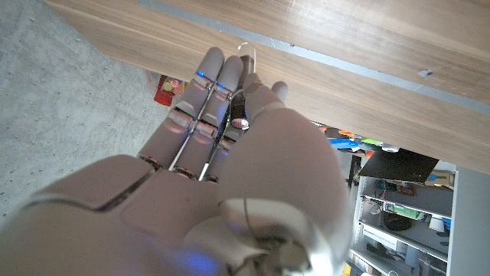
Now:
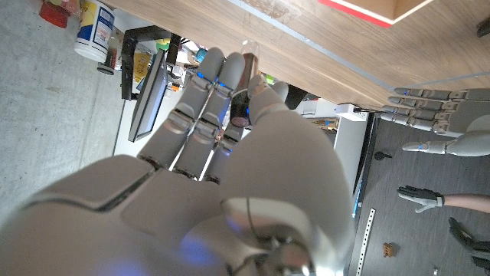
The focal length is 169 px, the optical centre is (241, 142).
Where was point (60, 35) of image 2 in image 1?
[162, 110]
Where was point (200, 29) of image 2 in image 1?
[318, 108]
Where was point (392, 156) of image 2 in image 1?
out of view
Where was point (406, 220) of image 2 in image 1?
out of view
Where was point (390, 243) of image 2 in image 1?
out of view
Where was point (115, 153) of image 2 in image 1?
hidden
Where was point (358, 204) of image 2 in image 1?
out of view
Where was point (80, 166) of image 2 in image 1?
hidden
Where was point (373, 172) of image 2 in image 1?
out of view
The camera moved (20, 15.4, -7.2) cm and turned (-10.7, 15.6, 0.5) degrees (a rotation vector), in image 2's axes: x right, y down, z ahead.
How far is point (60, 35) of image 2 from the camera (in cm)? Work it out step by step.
Same point in image 1: (162, 110)
Lens distortion: small, but non-square pixels can throw off triangulation
Depth by eye: about 82.1 cm
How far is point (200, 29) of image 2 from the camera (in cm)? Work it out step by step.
Same point in image 1: (318, 108)
Lens distortion: small, but non-square pixels can throw off triangulation
Depth by eye: about 51.5 cm
